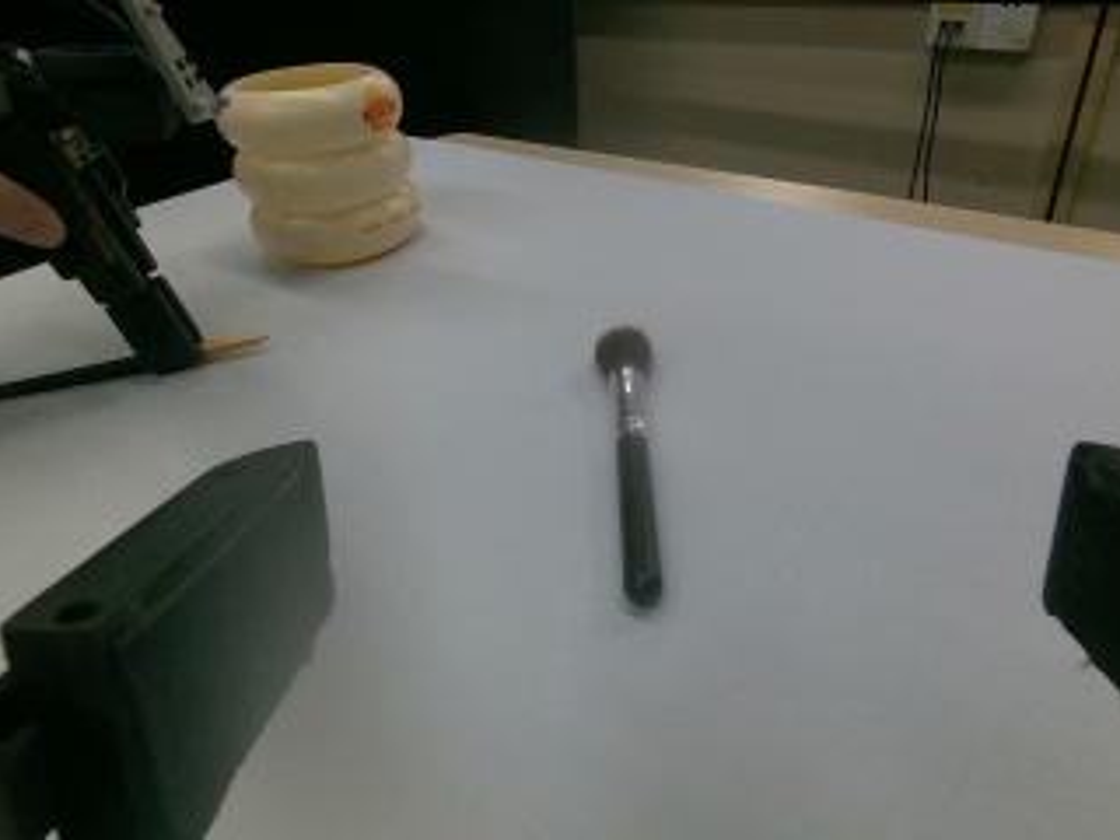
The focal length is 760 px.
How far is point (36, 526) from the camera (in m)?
0.270
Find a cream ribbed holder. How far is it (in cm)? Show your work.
Location: (323, 166)
Edge pixels: (239, 181), (411, 149)
Apparent size = √((411 − 239)² + (181 − 149)²) = 175 px
Actual size ≈ 9.8 cm
Distance = focal length × actual size ÷ apparent size = 760 × 9.8 ÷ 175 = 42.6 cm
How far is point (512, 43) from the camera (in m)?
1.290
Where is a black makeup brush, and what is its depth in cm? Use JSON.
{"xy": [631, 474], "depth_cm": 25.9}
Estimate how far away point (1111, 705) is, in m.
0.188
